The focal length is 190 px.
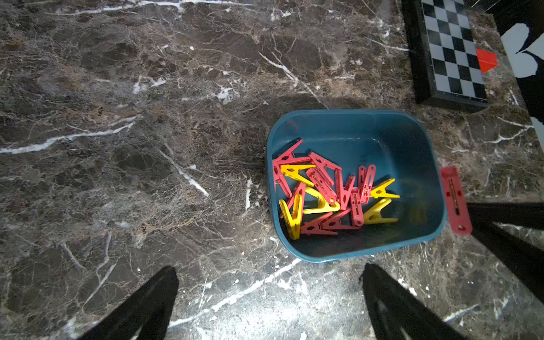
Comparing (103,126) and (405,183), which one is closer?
(103,126)

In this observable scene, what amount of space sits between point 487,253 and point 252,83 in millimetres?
496

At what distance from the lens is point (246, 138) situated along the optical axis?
282 mm

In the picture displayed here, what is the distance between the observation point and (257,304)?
0.240 metres

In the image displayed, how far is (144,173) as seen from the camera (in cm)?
24.2

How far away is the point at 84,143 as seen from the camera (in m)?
0.234

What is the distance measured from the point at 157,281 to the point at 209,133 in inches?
8.34

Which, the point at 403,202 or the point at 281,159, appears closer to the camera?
the point at 281,159

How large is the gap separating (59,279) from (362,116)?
1.308 feet

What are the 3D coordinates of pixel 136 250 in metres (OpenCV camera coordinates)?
(-0.153, 0.093, 0.223)

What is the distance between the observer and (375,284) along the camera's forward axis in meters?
0.085

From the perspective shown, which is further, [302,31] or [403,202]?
[302,31]

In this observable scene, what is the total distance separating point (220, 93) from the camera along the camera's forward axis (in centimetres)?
28.7

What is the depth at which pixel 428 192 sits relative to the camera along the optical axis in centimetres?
27.6

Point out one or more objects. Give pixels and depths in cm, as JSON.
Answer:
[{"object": "box wall", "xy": [367, 132], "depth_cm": 31.2}]

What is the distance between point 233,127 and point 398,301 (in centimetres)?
25.3

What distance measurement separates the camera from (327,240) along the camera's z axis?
0.851 ft

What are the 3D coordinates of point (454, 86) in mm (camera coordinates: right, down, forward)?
(360, -141, 366)
